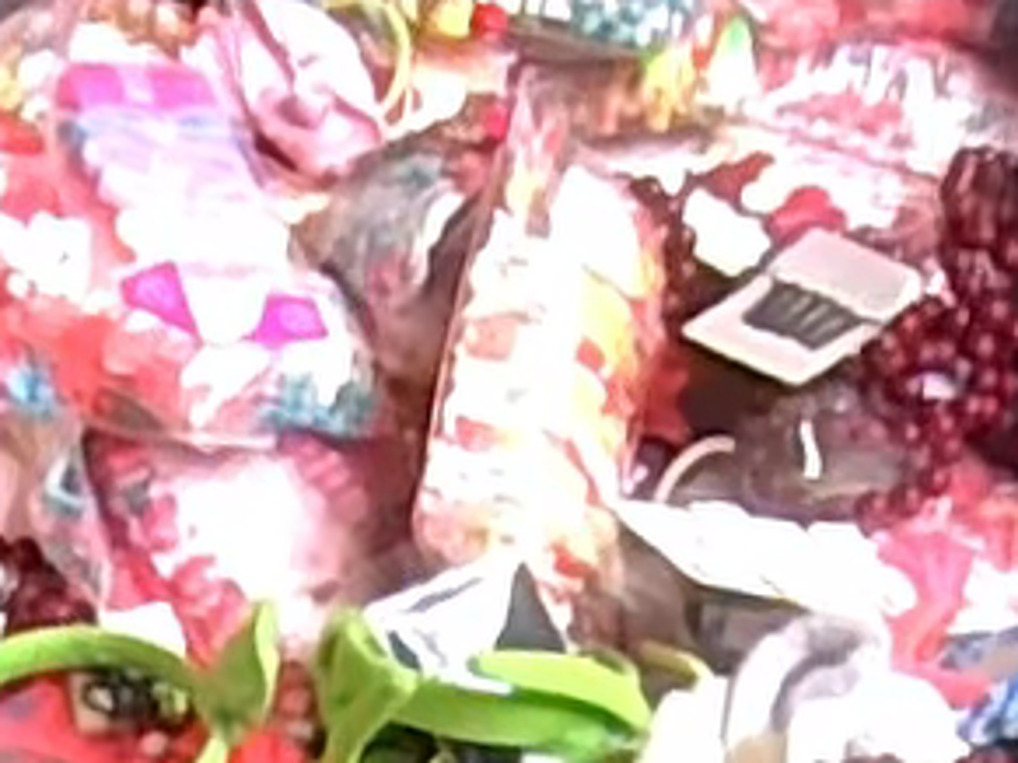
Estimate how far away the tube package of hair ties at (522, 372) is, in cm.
94.9
